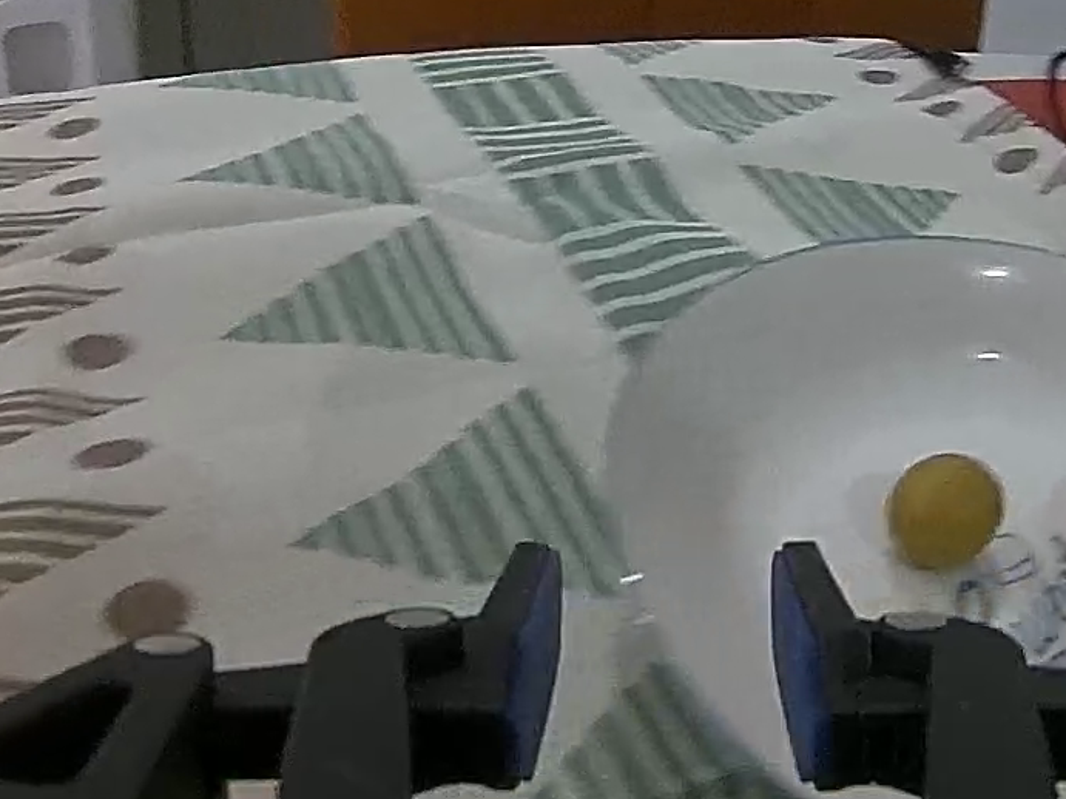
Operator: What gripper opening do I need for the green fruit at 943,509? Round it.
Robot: 3cm
